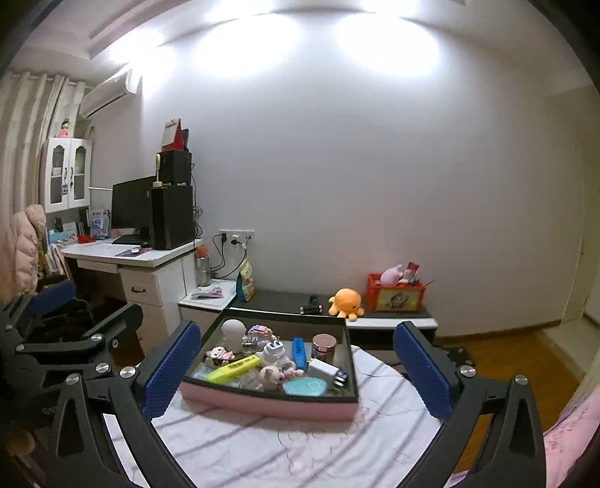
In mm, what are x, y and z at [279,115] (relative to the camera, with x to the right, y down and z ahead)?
(-97, -870, 1234)

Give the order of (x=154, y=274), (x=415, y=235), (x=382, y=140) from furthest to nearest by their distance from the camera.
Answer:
(x=415, y=235) > (x=382, y=140) > (x=154, y=274)

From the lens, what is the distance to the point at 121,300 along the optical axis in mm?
1831

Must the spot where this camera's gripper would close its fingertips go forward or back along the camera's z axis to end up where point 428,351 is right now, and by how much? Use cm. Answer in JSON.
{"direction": "back", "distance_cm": 4.3}

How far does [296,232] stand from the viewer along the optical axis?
1.402 meters

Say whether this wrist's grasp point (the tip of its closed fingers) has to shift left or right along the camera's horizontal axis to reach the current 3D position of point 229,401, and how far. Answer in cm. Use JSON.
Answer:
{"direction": "left", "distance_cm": 10.0}

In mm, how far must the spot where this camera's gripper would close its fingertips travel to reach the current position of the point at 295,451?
242

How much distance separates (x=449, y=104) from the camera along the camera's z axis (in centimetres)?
104.8

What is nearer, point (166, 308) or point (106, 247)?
point (166, 308)

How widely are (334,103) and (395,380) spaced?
4.663 feet

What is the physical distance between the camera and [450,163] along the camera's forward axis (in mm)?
1162

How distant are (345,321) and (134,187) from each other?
1.626 metres

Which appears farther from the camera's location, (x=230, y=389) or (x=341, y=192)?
(x=341, y=192)

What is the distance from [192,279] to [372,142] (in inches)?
54.74

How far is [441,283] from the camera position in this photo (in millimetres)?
1356

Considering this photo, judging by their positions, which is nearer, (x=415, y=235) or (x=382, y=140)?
(x=382, y=140)

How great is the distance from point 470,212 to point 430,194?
1.152 ft

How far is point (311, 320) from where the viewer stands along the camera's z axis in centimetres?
49.2

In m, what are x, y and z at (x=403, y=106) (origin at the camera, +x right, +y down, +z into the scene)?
(0.684, -0.954, 1.113)

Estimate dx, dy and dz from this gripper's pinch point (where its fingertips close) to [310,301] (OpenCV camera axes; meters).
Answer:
(0.086, 0.220, 1.210)

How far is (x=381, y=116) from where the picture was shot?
1.156m

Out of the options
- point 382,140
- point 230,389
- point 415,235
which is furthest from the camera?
point 415,235

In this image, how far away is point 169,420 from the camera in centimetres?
24.7

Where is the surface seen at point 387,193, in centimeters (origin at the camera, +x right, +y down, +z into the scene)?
(55.2, -38.2, 127.4)

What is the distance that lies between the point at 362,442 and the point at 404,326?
256 millimetres

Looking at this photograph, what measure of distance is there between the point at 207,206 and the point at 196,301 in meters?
0.627

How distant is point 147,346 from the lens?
1.153 m
